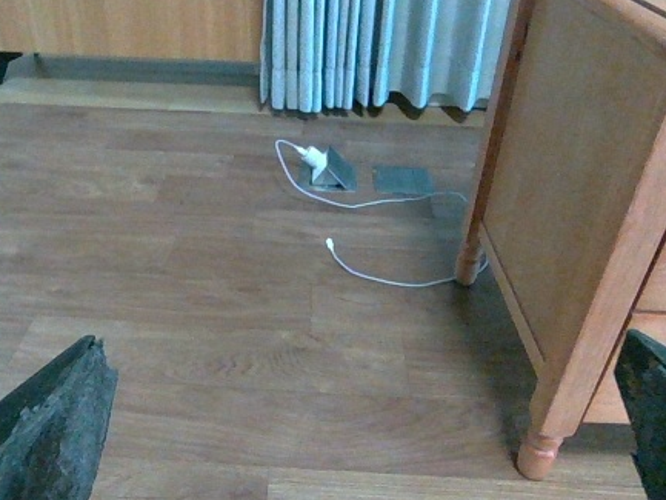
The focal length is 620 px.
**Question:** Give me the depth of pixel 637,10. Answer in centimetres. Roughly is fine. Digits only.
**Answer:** 46

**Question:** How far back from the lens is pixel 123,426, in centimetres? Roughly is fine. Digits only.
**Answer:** 75

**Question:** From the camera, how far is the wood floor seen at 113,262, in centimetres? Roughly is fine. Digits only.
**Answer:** 103

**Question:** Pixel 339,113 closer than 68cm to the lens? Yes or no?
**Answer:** no

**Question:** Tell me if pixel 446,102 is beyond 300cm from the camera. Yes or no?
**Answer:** no

